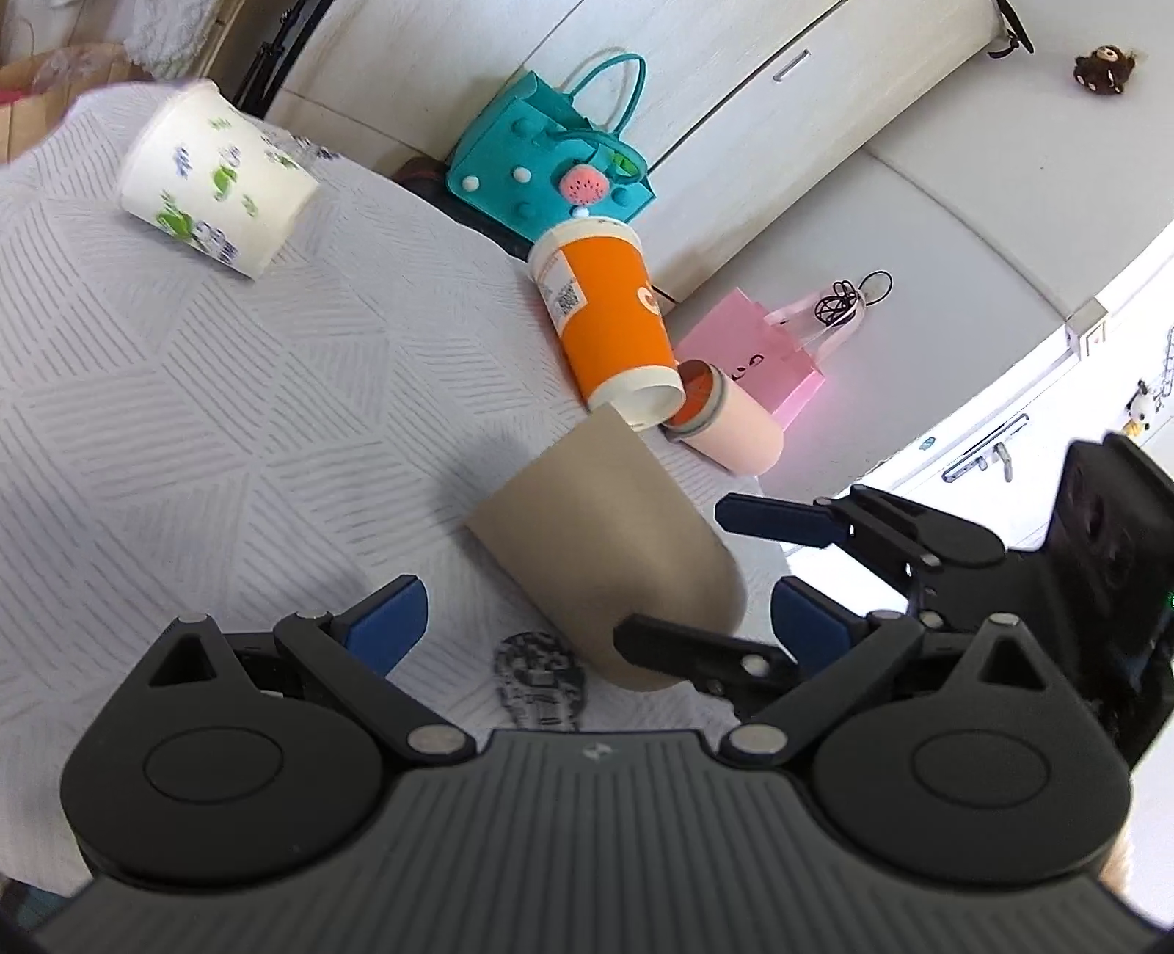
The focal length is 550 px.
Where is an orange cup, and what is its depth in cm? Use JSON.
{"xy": [588, 269], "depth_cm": 34.1}
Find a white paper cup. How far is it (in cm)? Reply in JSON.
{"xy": [205, 177], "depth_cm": 15.1}
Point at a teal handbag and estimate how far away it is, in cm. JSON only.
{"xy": [532, 160], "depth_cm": 73.0}
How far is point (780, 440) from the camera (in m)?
0.447
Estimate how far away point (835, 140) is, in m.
1.006
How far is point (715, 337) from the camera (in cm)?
111.7
